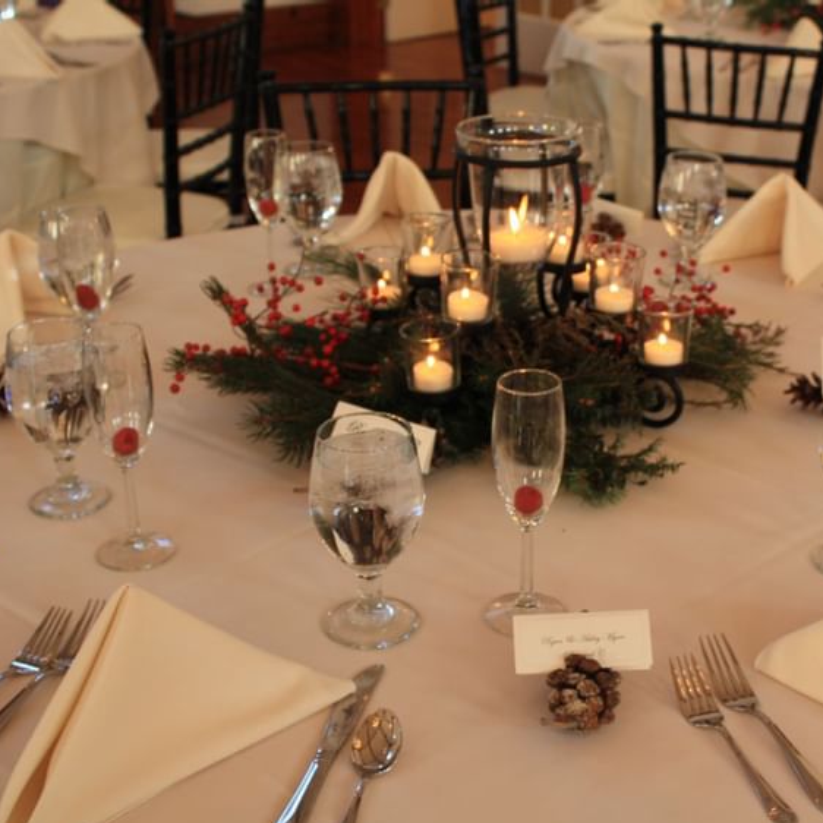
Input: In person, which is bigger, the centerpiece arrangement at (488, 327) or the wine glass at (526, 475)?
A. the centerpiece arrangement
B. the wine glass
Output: A. the centerpiece arrangement
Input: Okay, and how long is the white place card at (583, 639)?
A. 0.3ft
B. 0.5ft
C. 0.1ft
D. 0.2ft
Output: A. 0.3ft
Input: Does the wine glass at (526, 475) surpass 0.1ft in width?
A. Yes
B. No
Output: A. Yes
